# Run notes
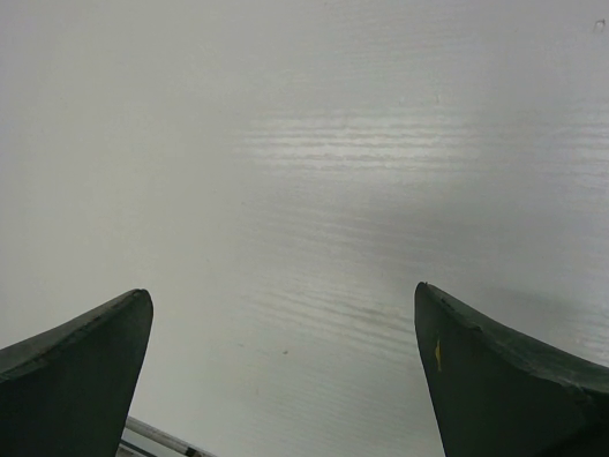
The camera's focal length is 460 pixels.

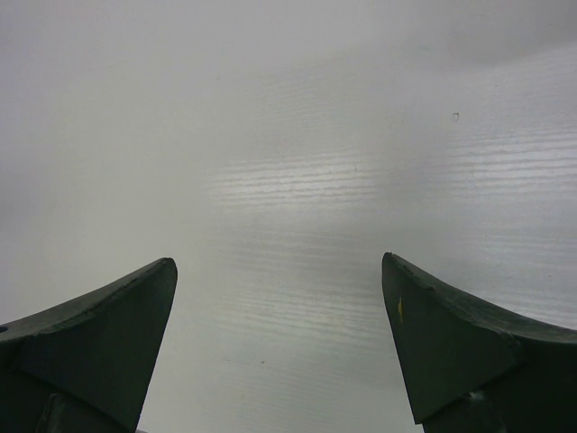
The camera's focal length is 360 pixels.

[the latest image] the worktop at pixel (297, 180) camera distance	24.0 centimetres
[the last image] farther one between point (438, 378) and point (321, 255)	Point (321, 255)
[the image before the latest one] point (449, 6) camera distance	19.8 centimetres
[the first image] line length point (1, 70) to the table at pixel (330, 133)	30.3 centimetres
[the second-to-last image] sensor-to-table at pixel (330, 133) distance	22.7 centimetres
